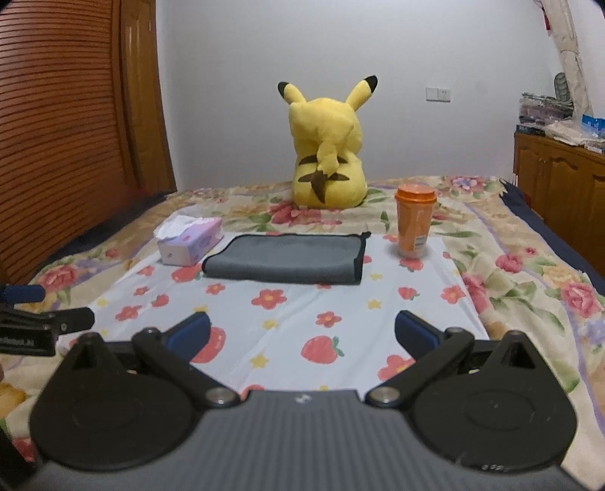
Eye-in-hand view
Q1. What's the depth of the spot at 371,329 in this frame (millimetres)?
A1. Around 362 mm.

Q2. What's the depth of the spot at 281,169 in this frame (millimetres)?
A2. Around 1885 mm.

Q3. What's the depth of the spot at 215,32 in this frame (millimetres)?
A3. Around 1474 mm.

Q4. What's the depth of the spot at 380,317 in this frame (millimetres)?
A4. Around 381 mm.

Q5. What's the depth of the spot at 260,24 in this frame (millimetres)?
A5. Around 1421 mm.

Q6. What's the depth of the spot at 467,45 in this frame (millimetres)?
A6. Around 1226 mm.

